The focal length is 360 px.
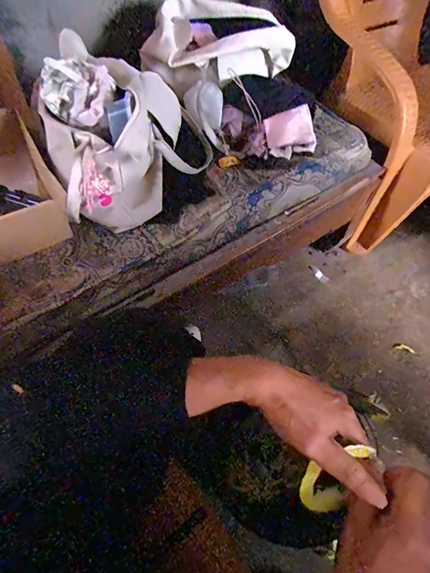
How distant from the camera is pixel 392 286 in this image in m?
1.057

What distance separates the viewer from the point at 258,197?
0.714 meters

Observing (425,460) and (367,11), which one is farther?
(367,11)

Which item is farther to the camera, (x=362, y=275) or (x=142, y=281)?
(x=362, y=275)

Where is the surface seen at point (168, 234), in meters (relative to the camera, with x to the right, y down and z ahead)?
(-0.086, -0.095, 0.658)

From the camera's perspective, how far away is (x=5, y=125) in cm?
71.7

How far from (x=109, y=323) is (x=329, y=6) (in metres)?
0.916

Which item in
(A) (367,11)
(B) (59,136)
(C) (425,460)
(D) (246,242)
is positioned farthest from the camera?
(A) (367,11)

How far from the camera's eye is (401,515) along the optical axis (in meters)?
0.798

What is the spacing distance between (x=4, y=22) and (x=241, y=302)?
0.754 metres

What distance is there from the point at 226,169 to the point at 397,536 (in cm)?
86.2

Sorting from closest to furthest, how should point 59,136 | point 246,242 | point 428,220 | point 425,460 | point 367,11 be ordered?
point 59,136 → point 246,242 → point 425,460 → point 367,11 → point 428,220

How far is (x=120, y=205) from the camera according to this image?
596 mm

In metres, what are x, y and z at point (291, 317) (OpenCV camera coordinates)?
(0.209, 0.086, 0.985)

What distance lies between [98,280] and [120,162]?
0.197m

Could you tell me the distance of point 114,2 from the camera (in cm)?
84.1

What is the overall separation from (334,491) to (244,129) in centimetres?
67.6

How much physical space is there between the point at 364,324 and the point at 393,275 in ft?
0.660

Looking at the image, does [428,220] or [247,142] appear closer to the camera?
[247,142]

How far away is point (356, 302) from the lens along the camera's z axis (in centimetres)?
102.5

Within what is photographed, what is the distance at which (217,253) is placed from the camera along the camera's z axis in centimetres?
70.9

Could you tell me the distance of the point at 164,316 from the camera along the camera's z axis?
700 mm

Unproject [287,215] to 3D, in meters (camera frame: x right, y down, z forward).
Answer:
(0.151, -0.149, 0.750)
